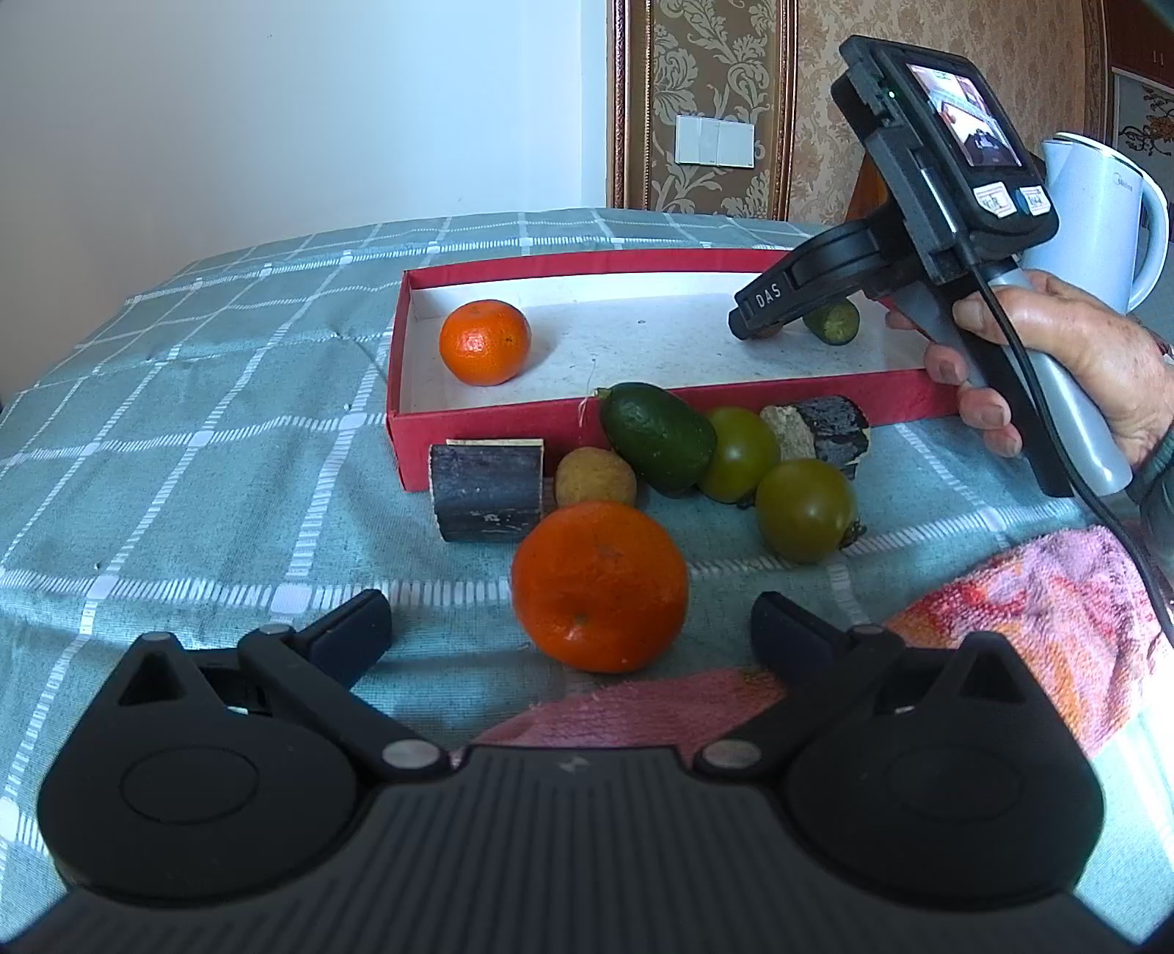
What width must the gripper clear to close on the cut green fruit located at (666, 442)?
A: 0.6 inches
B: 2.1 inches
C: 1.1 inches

C

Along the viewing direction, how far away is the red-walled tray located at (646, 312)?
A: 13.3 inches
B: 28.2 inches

A

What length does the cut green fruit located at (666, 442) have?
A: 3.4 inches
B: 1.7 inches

B

